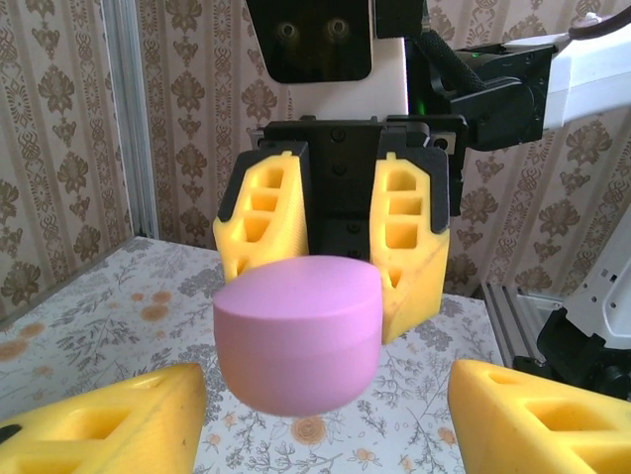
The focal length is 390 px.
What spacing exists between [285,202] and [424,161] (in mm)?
52

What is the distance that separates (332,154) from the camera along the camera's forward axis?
0.552ft

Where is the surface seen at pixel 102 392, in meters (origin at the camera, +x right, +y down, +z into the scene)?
(-0.042, 0.031, 0.076)

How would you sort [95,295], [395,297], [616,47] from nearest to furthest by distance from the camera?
1. [395,297]
2. [616,47]
3. [95,295]

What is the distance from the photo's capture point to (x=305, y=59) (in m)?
0.140

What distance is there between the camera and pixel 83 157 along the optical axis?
681 mm

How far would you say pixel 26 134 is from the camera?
56.7cm

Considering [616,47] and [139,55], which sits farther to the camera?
[139,55]

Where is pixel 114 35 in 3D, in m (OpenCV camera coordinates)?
(-0.358, -0.359, 0.684)

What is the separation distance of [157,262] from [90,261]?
134mm

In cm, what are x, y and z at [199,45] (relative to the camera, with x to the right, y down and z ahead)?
(-20.7, -34.2, 68.7)

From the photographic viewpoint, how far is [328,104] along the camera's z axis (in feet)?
0.547

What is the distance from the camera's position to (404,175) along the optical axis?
13.8cm

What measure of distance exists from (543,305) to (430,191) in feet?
2.311

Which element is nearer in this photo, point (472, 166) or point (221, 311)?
point (221, 311)

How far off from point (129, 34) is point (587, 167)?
2.719 ft

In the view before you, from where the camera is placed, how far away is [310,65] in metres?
0.142

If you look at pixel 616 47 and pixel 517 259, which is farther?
pixel 517 259

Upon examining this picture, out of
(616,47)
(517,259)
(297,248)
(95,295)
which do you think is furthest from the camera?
(517,259)

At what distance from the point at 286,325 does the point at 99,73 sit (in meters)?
0.778

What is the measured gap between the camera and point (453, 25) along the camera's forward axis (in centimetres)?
59.5

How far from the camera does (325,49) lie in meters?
0.136

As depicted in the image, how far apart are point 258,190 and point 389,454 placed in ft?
1.285
